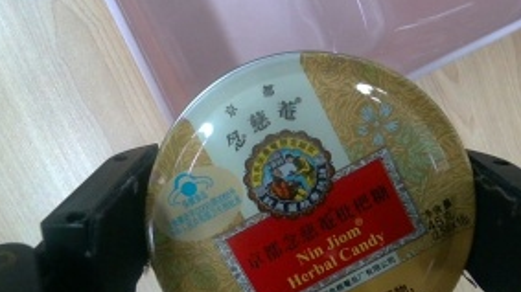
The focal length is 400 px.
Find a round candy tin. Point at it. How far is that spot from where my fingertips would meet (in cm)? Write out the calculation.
Where the fingertips would meet: pixel (294, 177), depth ≈ 11.2 cm
Round candy tin: pixel (310, 204), depth ≈ 7.7 cm
Ahead = object depth − fingertip depth = 7.7 − 11.2 = -3.5 cm
Right of the fingertips ≈ 0.0 cm
Down from the fingertips ≈ 0.3 cm
Total distance = √(ahead² + right² + down²) = √((-3.5)² + 0.0² + 0.3²) = 3.5 cm
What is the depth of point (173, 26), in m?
0.243
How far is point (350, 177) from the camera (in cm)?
7.6
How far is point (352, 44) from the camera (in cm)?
26.4
